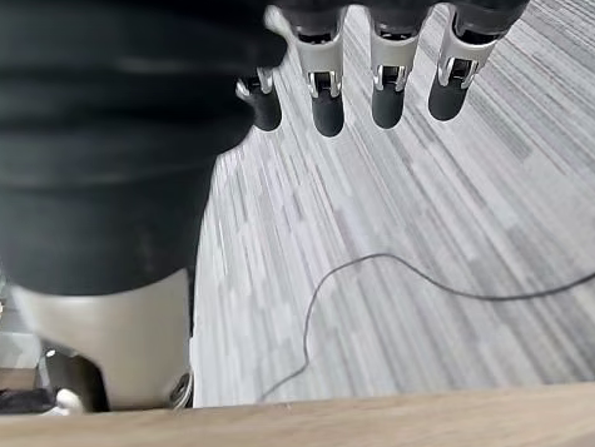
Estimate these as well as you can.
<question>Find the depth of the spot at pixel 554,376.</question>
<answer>about 625 millimetres</answer>
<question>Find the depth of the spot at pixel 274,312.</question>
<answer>about 1250 millimetres</answer>
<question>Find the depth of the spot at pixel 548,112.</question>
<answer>about 725 millimetres</answer>
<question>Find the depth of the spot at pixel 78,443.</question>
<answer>about 72 millimetres</answer>
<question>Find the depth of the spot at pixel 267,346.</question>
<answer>about 1242 millimetres</answer>
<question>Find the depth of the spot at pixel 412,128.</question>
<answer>about 976 millimetres</answer>
